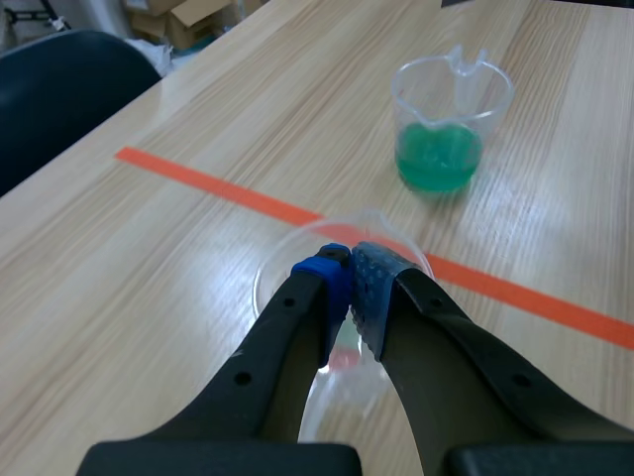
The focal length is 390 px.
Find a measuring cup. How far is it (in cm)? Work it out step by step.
Position in the image: (452, 101)
Endpoints: (450, 53), (458, 188)
Apparent size = √((458 − 450)² + (188 − 53)²) = 135 px
Actual size ≈ 11.5 cm
Depth = focal length × actual size ÷ apparent size = 390 × 11.5 ÷ 135 = 33.2 cm
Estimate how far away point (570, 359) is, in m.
0.254
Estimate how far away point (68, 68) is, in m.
0.473
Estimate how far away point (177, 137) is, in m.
0.440
